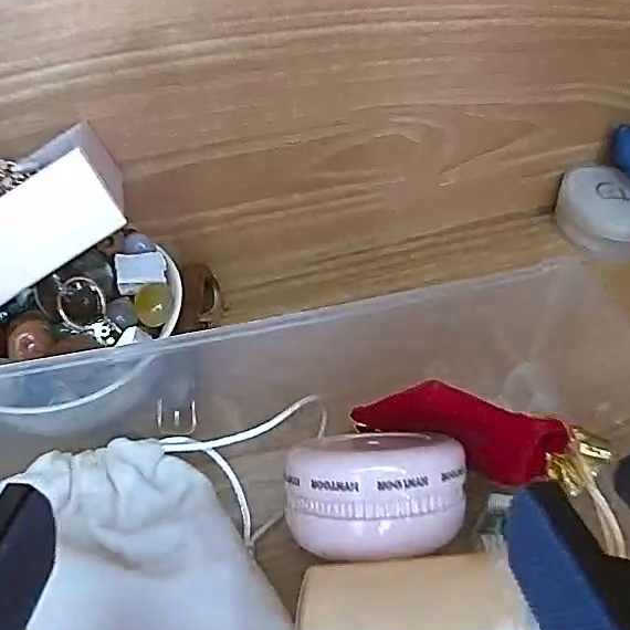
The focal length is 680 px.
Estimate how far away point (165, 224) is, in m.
0.329
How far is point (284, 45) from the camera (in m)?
0.291
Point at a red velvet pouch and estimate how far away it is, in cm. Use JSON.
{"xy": [450, 420], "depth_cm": 21.9}
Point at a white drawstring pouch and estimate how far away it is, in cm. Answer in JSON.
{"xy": [140, 538], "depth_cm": 20.6}
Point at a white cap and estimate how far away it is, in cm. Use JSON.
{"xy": [605, 206], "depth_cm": 37.3}
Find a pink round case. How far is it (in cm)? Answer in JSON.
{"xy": [377, 494], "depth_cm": 19.8}
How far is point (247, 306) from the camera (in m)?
0.354
